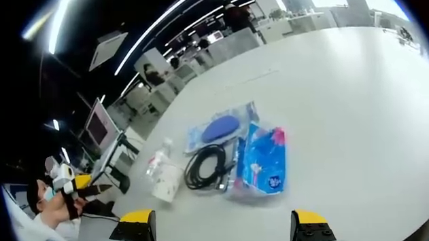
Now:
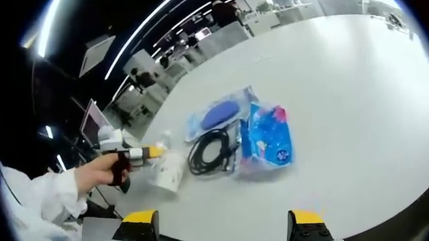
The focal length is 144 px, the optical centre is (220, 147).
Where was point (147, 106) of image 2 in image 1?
[155, 105]
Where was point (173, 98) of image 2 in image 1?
[178, 104]
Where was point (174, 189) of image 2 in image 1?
[169, 200]
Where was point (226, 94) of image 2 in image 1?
[229, 106]
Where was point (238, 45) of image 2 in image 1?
[248, 52]
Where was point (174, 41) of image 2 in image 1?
[186, 42]
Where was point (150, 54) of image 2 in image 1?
[161, 53]
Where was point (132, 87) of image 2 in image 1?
[142, 84]
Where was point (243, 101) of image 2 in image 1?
[244, 118]
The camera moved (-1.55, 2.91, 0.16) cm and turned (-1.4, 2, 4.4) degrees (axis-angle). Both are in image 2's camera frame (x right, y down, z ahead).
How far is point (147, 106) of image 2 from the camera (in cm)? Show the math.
In image 1: (155, 105)
Lens distortion: too large to triangulate
Depth ≈ 407.5 cm
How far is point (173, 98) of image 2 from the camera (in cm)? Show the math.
In image 1: (178, 104)
Lens distortion: small
Corrected for the turn = (178, 104) rotated by (1.4, -2, -4.4) degrees = (169, 103)
Parallax in y = 103 - 98 = 5 px, too small to triangulate
Depth ≈ 82.9 cm
